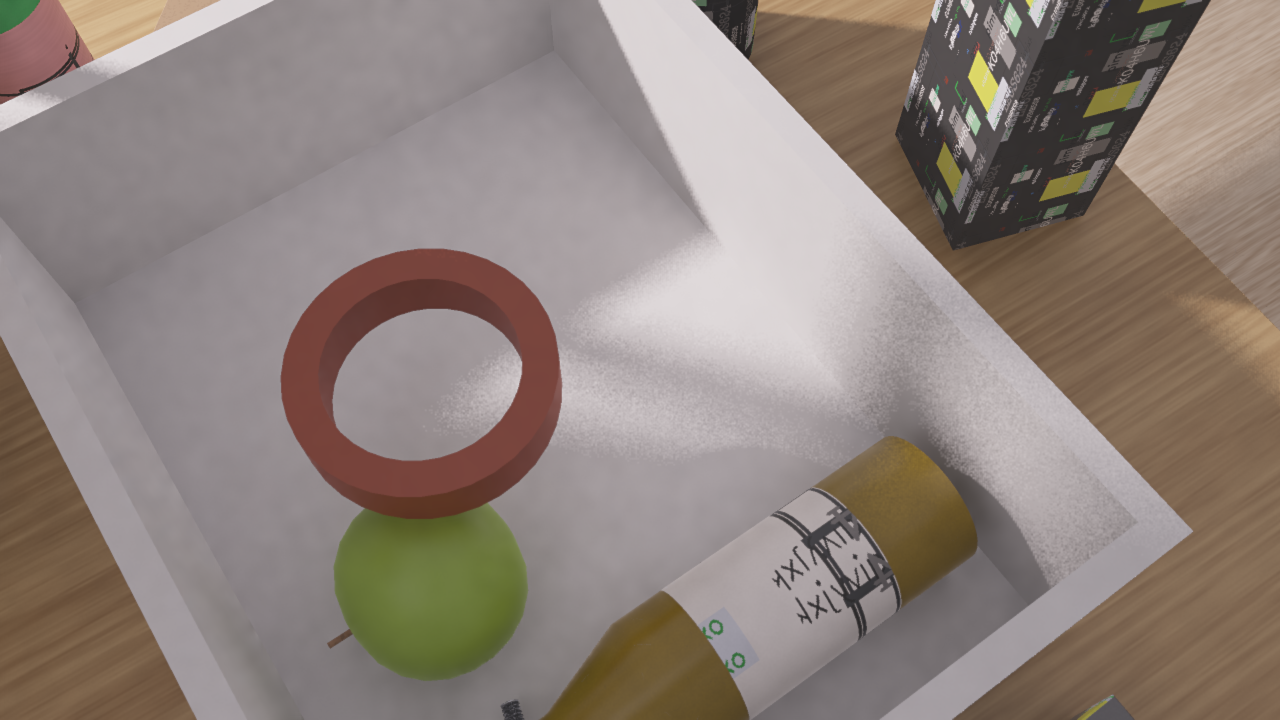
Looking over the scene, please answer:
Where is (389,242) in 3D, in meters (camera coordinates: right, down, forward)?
(-0.124, -0.058, 0.588)

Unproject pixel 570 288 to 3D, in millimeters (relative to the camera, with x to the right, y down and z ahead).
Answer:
(-34, -35, 576)

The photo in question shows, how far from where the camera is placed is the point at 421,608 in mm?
433

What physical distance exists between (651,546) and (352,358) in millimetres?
167

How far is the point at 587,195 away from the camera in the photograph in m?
0.600

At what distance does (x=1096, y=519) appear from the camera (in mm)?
422

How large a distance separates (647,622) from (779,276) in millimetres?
179

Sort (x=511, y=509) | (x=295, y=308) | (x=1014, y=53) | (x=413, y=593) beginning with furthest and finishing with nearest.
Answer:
(x=295, y=308), (x=511, y=509), (x=1014, y=53), (x=413, y=593)

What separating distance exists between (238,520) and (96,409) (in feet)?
0.313

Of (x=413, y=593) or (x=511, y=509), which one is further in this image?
(x=511, y=509)

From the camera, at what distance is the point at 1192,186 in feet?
4.612

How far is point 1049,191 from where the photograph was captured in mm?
563

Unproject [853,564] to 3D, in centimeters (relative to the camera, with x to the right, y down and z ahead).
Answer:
(8.1, 7.8, 45.3)

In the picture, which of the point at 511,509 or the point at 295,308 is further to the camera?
the point at 295,308

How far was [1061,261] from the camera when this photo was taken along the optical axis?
58.6cm

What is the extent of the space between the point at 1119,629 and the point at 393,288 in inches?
13.12

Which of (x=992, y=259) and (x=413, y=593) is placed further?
(x=992, y=259)

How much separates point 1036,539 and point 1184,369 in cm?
15.0

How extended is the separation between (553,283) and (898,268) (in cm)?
19.0

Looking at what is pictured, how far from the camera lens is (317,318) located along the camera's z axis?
0.455 m

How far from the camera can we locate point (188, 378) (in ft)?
1.819

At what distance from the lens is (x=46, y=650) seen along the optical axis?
0.501m

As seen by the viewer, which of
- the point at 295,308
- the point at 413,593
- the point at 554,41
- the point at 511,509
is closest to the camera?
the point at 413,593
